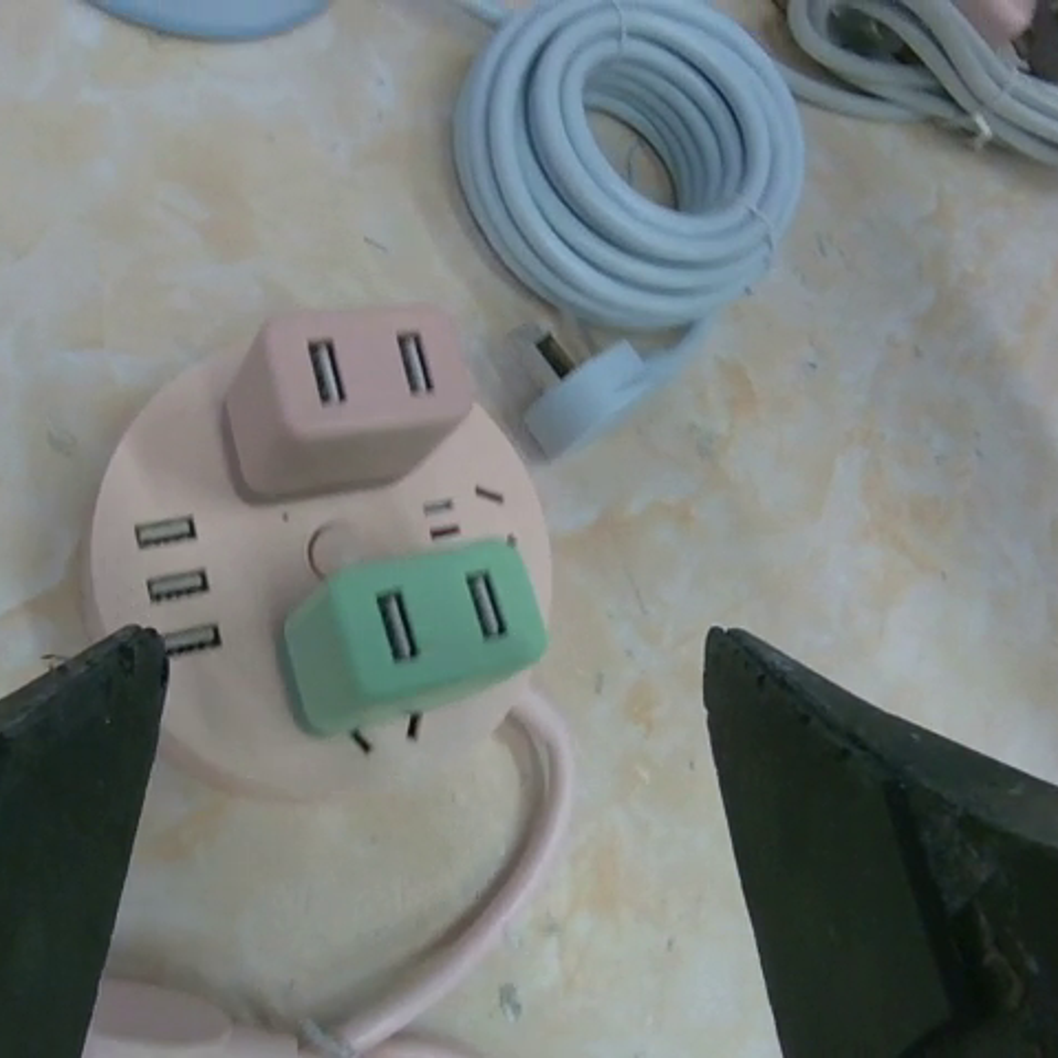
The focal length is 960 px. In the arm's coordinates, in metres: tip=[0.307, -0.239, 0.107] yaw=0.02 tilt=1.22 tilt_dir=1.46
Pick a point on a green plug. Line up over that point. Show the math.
Green plug: pixel (419, 627)
Going straight down, the gripper lands at: (396, 672)
Gap right in the image ~ 0.004 m
Gap up in the image ~ 0.008 m
Image right, in the arm's axes = (cos(yaw), sin(yaw)) = (cos(0.02), sin(0.02)) = (1.000, 0.020)
Image up, in the arm's axes = (-sin(yaw), cos(yaw)) = (-0.020, 1.000)
Move = gap right * image right + gap up * image up = 0.004 * (1.000, 0.020) + 0.008 * (-0.020, 1.000) = (0.004, 0.008) m
Target = tip + move = (0.307, -0.239) + (0.004, 0.008) = (0.311, -0.231) m
Length of the move = sqrt(0.004**2 + 0.008**2) = 0.009 m
Lined up already (within 0.02 m)? 0.009 < 0.02, so yes
